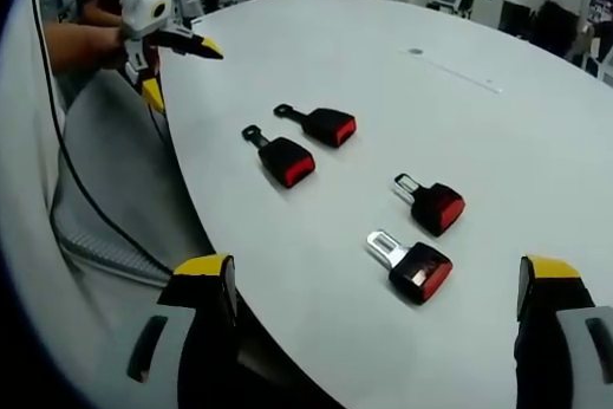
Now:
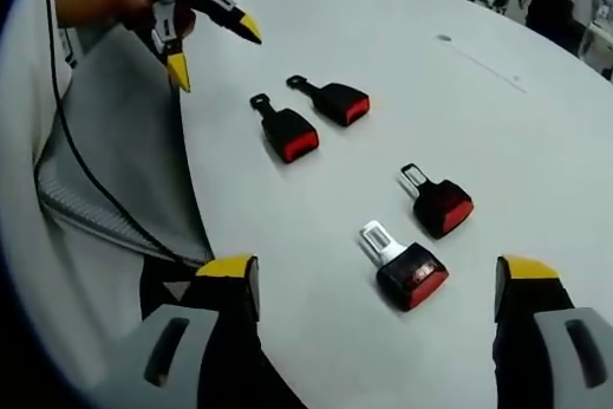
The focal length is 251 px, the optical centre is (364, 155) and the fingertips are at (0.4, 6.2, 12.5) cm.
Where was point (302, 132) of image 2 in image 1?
[299, 158]
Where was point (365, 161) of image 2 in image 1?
[360, 176]
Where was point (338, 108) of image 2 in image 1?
[327, 131]
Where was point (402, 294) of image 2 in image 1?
[415, 290]
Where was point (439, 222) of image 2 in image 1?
[437, 222]
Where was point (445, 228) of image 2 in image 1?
[443, 226]
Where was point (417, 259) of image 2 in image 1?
[423, 256]
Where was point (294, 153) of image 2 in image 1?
[294, 177]
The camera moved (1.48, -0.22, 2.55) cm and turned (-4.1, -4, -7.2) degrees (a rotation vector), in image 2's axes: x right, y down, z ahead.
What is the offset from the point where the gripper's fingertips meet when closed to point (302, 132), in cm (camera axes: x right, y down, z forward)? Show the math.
Match in image 1: (299, 158)
Lens distortion: small
Corrected for the turn = (299, 158) rotated by (4.1, 4, 7.2) degrees = (318, 133)
Parallax in x = 318 - 302 = 16 px
Pixels from centre = 318 - 364 = -46 px
Depth = (focal length * move right - pixels from centre * move ahead) / parallax = (251 * 1.48 - (-46) * 2.55) / 16 = (371.48 - (-117.3)) / 16 = 488.78 / 16 = 30.5 cm
Right of the camera ~ -7.7 cm
Down from the camera ~ -2.9 cm
From the fingertips = (right, down, depth) - fingertips = (-7.7, -2.9, 30.5) - (0.4, 6.2, 12.5) = (-8.1, -9.1, 18.0) cm
Would closing now pinch that exact spot? no
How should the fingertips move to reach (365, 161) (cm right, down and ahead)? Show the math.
Match in image 1: (360, 176)
Lens distortion: small
Corrected for the turn = (360, 176) rotated by (4.1, 4, 7.2) degrees = (376, 158)
Parallax in x = 376 - 365 = 11 px
Pixels from centre = 376 - 364 = 12 px
Depth = (focal length * move right - pixels from centre * move ahead) / parallax = (251 * 1.48 - 12 * 2.55) / 11 = (371.48 - 30.6) / 11 = 340.88 / 11 = 31.0 cm
Right of the camera = (x - centre x) * depth / focal length = (365 - 364) * 31.0 / 251 = 0.1 cm
Down from the camera = (y - centre y) * depth / focal length = (161 - 155) * 31.0 / 251 = 0.7 cm
From the fingertips = (right, down, depth) - fingertips = (0.1, 0.7, 31.0) - (0.4, 6.2, 12.5) = (-0.3, -5.5, 18.5) cm
Would closing now pinch that exact spot? no
